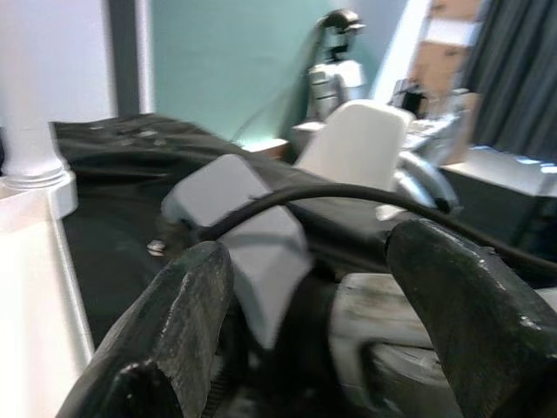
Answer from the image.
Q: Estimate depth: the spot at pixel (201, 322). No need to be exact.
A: 3 inches
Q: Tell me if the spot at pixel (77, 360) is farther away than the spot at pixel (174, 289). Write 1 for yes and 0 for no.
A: 1
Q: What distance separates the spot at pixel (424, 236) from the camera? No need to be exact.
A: 4 inches
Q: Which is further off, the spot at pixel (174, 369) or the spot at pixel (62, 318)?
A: The spot at pixel (62, 318)
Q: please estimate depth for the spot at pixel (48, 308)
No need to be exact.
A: 9 inches
